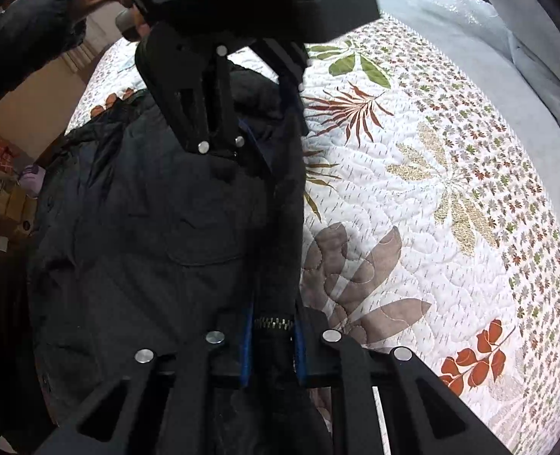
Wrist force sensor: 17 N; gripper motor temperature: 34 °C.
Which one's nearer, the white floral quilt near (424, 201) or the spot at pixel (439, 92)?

white floral quilt near (424, 201)

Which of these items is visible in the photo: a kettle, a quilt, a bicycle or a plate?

Quilt

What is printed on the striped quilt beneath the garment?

The quilt is not striped; it is printed with leaves and other plant motifs.

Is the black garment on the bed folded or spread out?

Spread

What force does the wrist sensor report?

17 N

